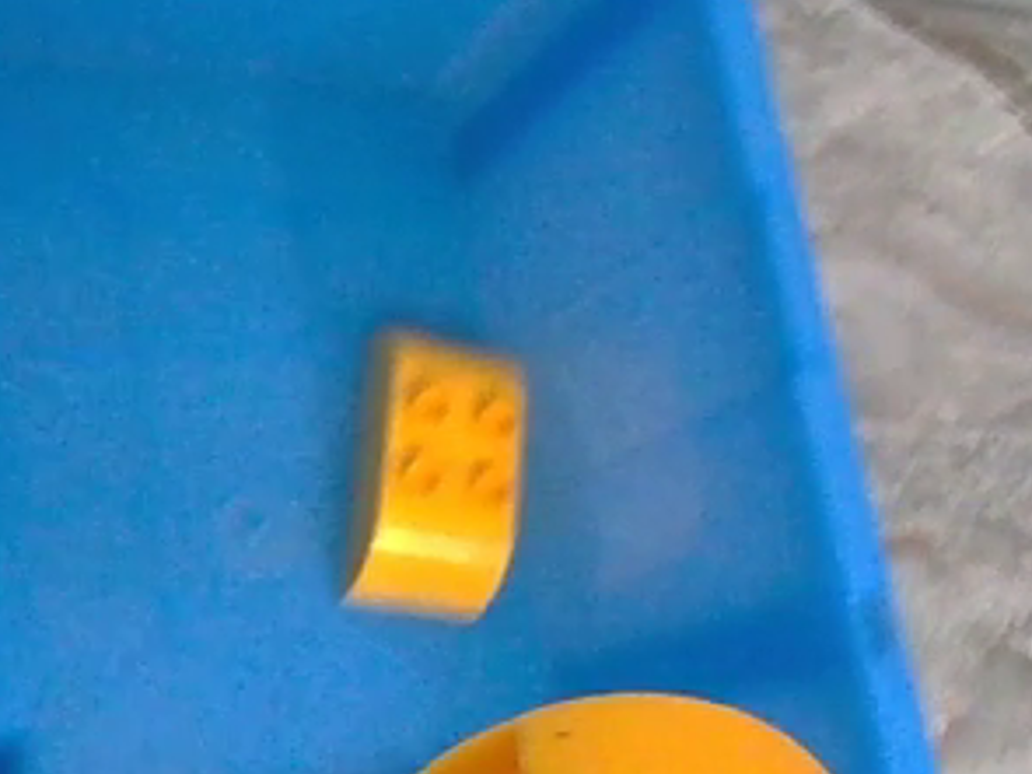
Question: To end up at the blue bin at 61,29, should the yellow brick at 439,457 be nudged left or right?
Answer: left

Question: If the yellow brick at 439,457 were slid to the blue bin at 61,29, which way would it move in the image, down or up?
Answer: up

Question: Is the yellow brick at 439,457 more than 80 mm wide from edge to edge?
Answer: no

